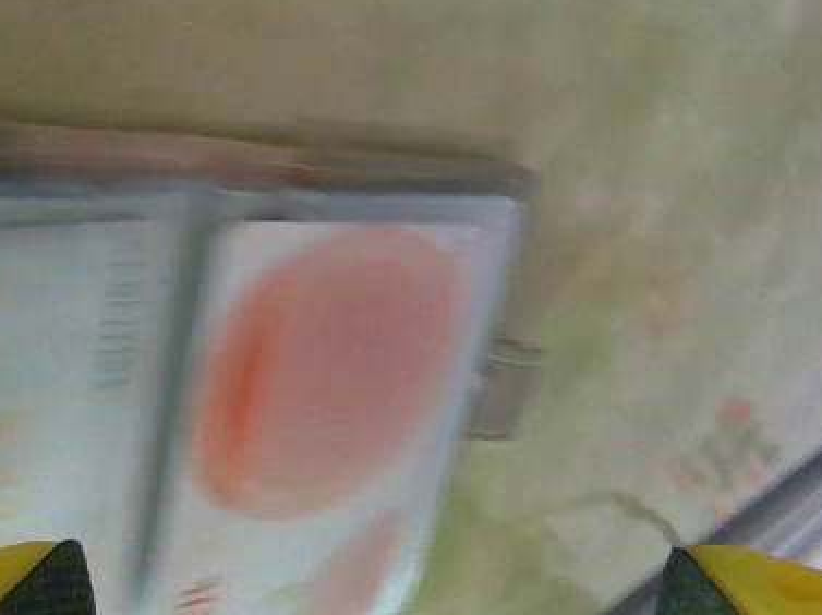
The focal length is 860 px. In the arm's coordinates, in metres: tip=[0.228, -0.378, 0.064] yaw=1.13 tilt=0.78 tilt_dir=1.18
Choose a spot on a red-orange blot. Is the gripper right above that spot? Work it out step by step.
Red-orange blot: pixel (330, 358)
Where the gripper would land: (185, 388)
Gap right in the picture ≈ 0.026 m
Gap up in the picture ≈ -0.006 m (as if seen from straight overhead; perspective puts the point's pixel above the landing spot)
Picture right, in the arm's axes = (cos(yaw), sin(yaw)) = (cos(1.13), sin(1.13)) = (0.427, 0.904)
Picture up, in the arm's axes = (-sin(yaw), cos(yaw)) = (-0.904, 0.427)
Move = gap right · picture right + gap up · picture up = 0.026 · (0.427, 0.904) + (-0.006) · (-0.904, 0.427) = (0.017, 0.021) m
Goal = tip + move = (0.228, -0.378) + (0.017, 0.021) = (0.245, -0.357) m
Length of the move = √(0.017² + 0.021²) = 0.027 m
Lined up (within 0.02 m)? 0.027 ≥ 0.02, so no
